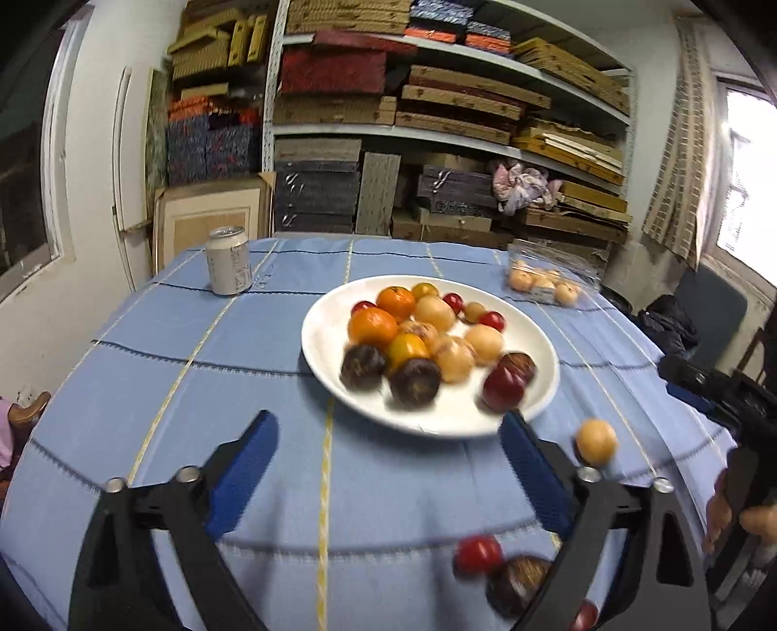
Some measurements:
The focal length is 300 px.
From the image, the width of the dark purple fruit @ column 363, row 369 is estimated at 35 mm.
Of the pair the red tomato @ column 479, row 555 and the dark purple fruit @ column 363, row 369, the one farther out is the dark purple fruit.
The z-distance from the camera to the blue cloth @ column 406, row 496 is 182 mm.
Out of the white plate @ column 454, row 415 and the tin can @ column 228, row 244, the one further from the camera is the tin can.
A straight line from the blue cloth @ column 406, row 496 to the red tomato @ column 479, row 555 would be 68 mm long.
